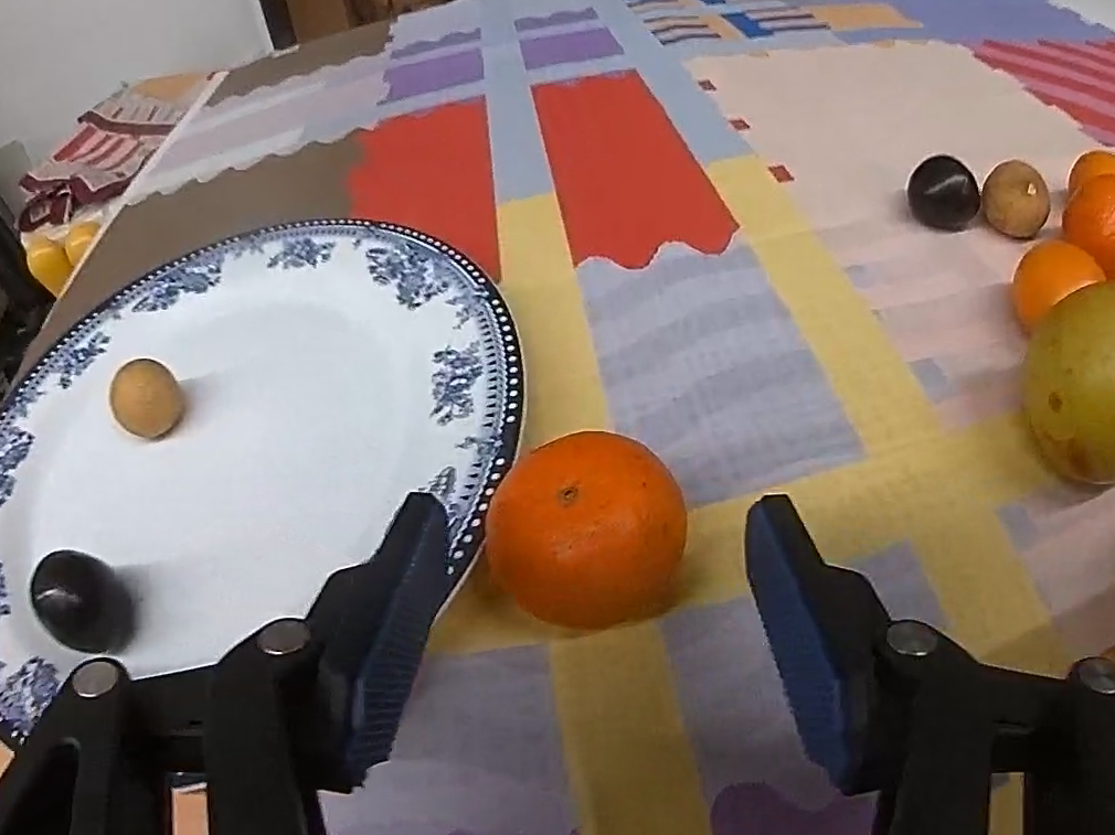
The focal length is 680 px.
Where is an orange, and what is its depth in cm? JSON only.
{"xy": [585, 527], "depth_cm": 12.2}
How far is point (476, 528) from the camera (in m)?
0.142
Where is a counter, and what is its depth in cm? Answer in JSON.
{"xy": [693, 360], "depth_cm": 19.2}
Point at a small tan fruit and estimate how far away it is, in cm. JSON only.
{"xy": [147, 398], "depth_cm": 17.9}
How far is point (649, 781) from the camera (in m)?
0.111
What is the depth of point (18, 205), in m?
1.332
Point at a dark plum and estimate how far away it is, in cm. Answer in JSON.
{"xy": [81, 599], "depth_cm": 12.3}
